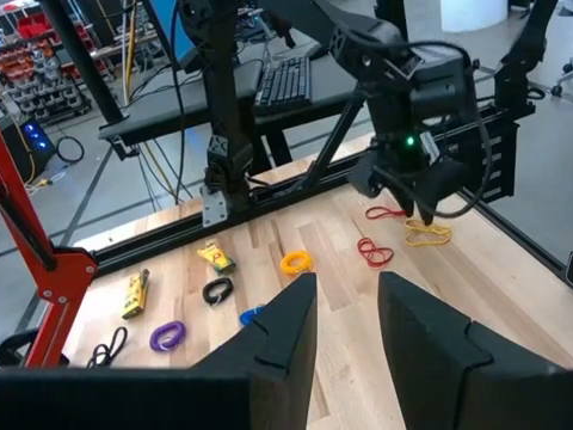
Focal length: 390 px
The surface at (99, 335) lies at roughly 63.7 centimeters from the camera.
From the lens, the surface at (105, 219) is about 320.7 centimeters away.
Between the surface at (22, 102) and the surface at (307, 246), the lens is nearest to the surface at (307, 246).
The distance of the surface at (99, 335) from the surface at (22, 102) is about 629.8 centimeters.
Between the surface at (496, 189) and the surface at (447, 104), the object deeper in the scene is the surface at (496, 189).
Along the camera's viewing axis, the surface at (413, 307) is 7.9 centimeters out.
